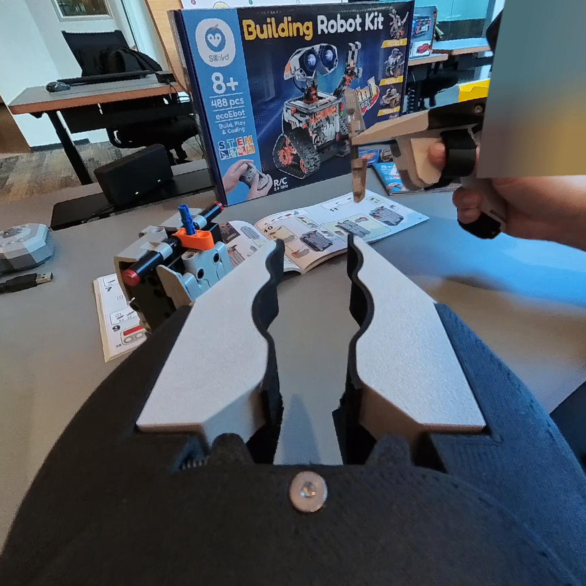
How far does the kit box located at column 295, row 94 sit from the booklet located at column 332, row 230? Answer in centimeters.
19.8 centimeters or so.
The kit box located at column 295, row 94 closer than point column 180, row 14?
No
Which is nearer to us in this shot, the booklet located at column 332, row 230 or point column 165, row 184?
It's the booklet located at column 332, row 230.
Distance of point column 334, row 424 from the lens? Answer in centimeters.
That's 20.3 centimeters.
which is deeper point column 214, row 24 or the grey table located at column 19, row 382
That would be point column 214, row 24.
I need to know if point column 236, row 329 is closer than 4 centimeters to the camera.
No
